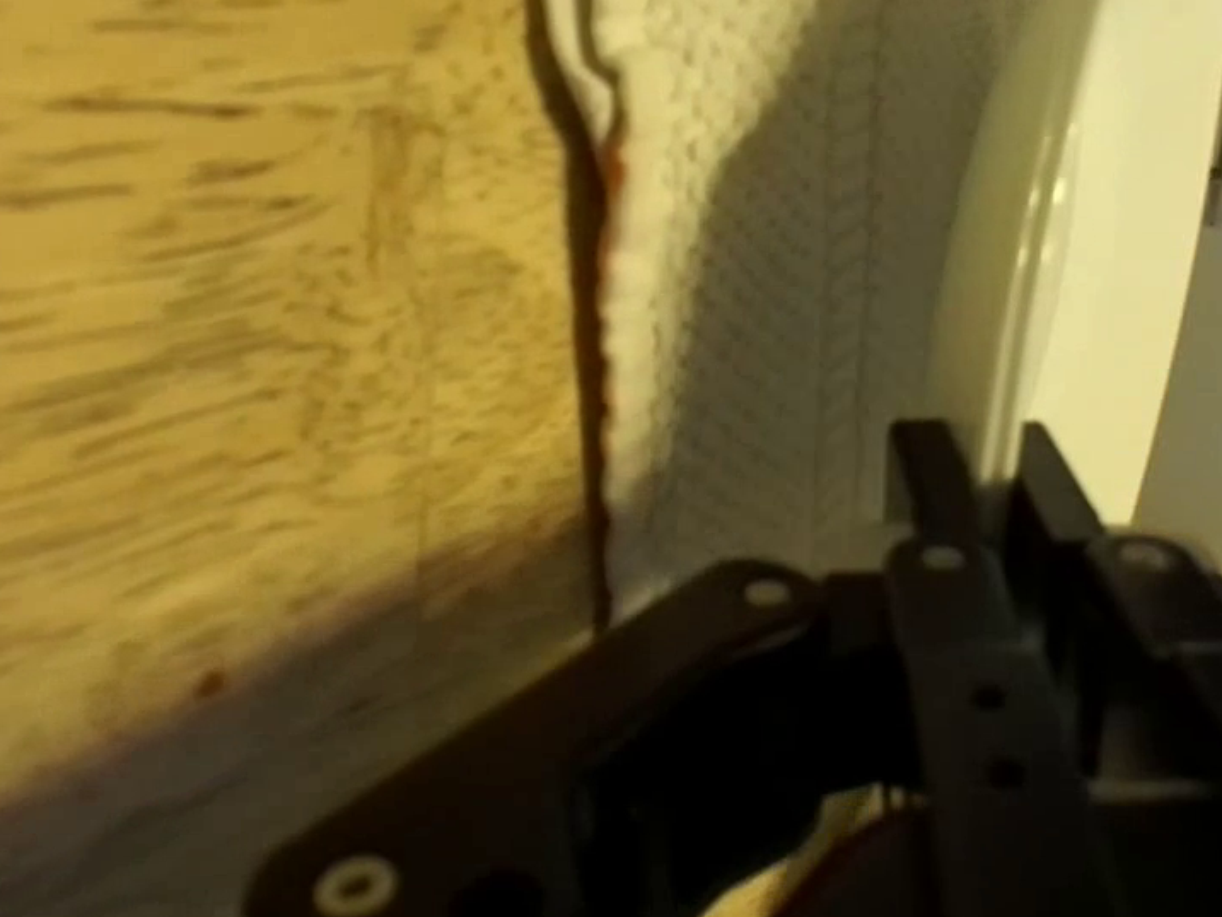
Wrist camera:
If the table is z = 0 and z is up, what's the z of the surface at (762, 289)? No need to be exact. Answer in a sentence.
Its height is 0 cm.
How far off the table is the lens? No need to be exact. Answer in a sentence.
The camera is at 9 cm.
